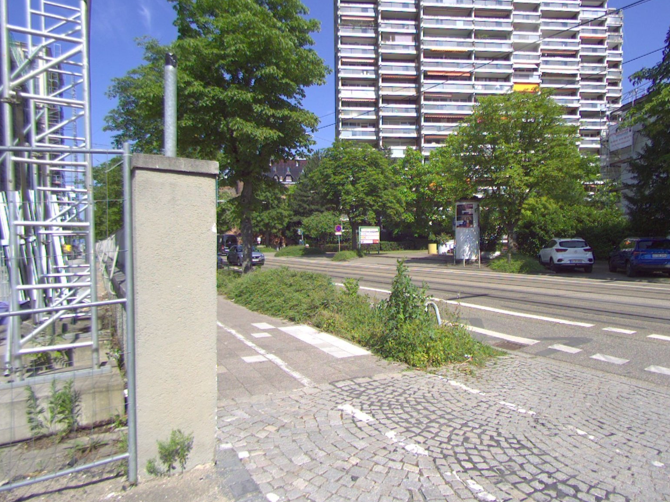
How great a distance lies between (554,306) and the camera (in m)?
9.42

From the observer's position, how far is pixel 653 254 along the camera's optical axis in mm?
16222

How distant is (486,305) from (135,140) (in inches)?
870

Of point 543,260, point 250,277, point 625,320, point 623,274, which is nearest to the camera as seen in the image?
point 625,320

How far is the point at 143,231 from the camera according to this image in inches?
105

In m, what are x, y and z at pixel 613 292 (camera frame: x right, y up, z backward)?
(7.57, -1.08, -11.08)

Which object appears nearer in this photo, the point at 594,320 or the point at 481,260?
the point at 594,320

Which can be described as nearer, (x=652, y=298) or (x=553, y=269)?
(x=652, y=298)

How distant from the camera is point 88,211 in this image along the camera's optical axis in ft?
12.7

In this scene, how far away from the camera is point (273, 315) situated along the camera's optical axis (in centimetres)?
871

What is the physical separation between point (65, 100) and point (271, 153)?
10.7 m

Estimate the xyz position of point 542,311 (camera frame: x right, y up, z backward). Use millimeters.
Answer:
(4469, -1258, -8860)

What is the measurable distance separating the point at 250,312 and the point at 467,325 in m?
4.53

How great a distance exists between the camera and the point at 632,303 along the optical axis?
31.1ft

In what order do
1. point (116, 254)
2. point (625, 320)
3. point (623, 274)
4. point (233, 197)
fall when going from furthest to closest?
point (623, 274)
point (233, 197)
point (625, 320)
point (116, 254)

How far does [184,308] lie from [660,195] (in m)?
22.2

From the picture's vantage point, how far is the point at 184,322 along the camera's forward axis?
807cm

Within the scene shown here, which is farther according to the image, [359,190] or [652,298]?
[359,190]

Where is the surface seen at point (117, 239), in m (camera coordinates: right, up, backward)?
(-1.29, 0.07, -2.63)

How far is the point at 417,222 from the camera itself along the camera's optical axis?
5023 cm

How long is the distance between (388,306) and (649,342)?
414cm

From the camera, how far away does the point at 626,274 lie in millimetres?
16401

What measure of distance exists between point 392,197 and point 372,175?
3.81m
